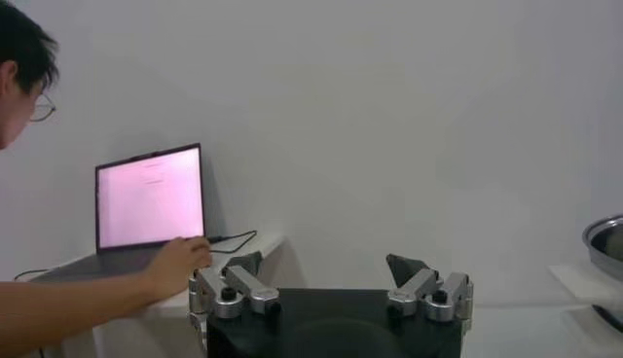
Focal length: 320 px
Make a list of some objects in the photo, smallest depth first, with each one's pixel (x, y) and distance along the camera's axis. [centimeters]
- silver laptop: [144, 202], 85.1 cm
- eyeglasses: [45, 107], 99.6 cm

